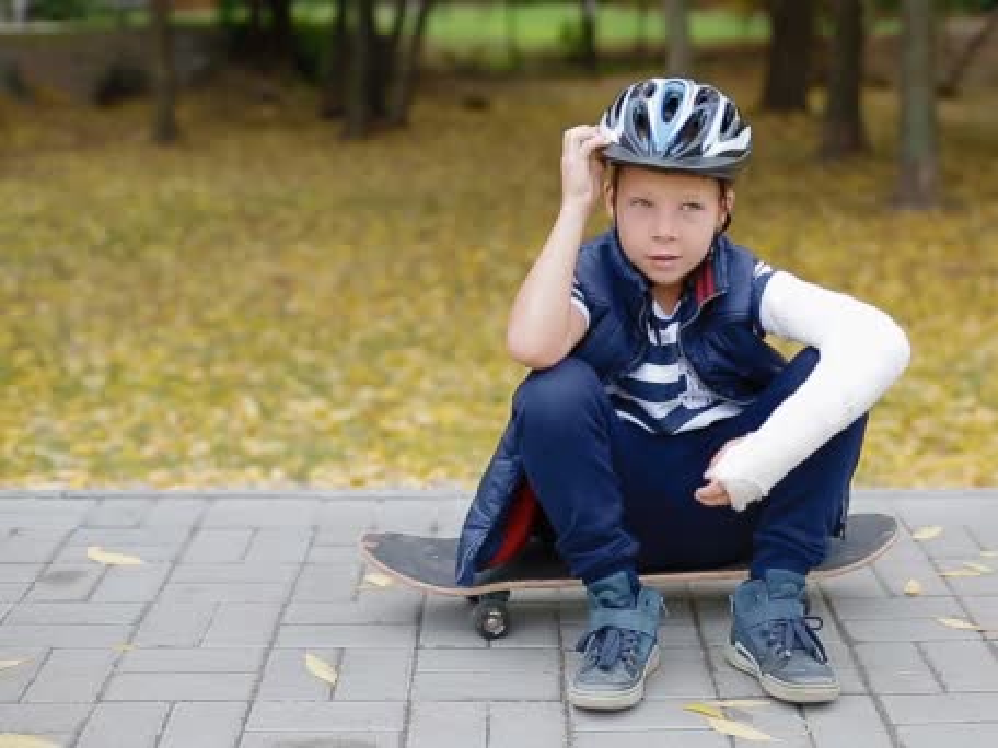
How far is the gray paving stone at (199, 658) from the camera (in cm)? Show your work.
Opposite edges: (121, 660), (260, 660)
Actual size ≈ 34.6 cm
Size in the image = 260 − 121 = 139 px
Focal length ≈ 1720 px
Depth = focal length × actual size ÷ size in the image = 1720 × 34.6 ÷ 139 = 428.1 cm
